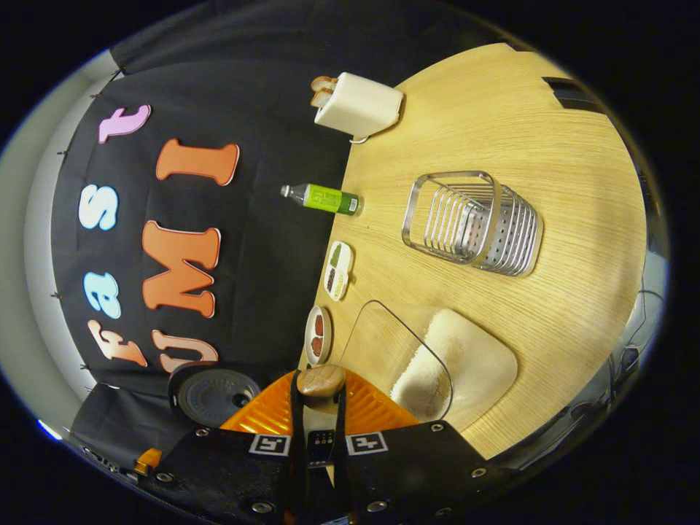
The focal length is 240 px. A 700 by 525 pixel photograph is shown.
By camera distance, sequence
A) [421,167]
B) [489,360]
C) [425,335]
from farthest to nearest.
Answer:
1. [421,167]
2. [425,335]
3. [489,360]

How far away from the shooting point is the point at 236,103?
54.4 centimetres

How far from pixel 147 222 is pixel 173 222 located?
0.362 ft

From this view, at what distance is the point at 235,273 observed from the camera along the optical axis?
74.4cm

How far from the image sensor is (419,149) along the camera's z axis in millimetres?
385

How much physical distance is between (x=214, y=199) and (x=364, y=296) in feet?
1.91

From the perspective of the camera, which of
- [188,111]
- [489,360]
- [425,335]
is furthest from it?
[188,111]

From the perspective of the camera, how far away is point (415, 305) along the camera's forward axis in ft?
1.16

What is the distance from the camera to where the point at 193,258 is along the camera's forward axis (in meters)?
0.67

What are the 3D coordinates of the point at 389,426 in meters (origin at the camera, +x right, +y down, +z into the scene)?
(0.020, 0.078, 0.075)

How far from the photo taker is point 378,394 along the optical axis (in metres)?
0.10

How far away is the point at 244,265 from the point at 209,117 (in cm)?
62.0

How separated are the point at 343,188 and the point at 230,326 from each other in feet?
2.41

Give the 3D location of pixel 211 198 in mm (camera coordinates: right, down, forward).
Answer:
(-442, -242, 633)

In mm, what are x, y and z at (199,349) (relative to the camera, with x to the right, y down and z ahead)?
(-639, 434, 789)

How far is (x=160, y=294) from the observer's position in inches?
25.74

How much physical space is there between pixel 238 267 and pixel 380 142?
2.096 feet

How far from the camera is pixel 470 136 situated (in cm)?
25.9

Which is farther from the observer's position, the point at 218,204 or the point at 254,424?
the point at 218,204

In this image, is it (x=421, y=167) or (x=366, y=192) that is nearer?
(x=421, y=167)

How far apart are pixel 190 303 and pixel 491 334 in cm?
90.8

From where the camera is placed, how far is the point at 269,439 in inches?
2.25

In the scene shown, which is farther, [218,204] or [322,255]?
[322,255]
